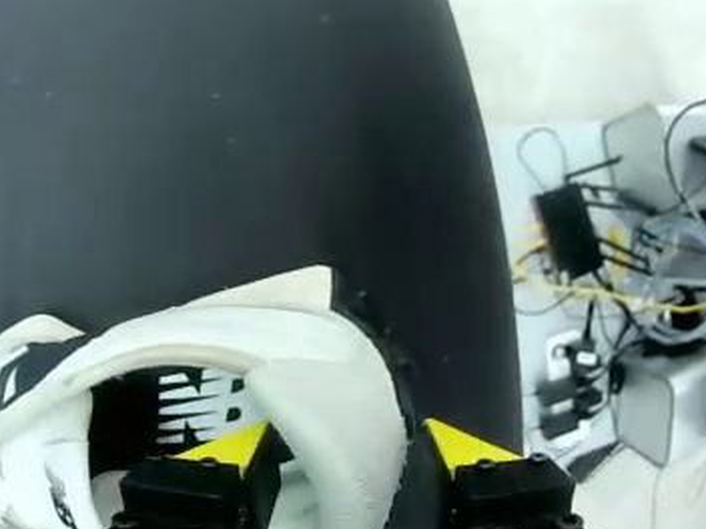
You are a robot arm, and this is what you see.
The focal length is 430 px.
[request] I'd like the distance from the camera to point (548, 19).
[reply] 94 centimeters
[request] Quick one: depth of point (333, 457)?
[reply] 8 centimeters
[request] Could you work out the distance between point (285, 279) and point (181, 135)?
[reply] 9 centimeters
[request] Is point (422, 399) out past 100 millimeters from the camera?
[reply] yes
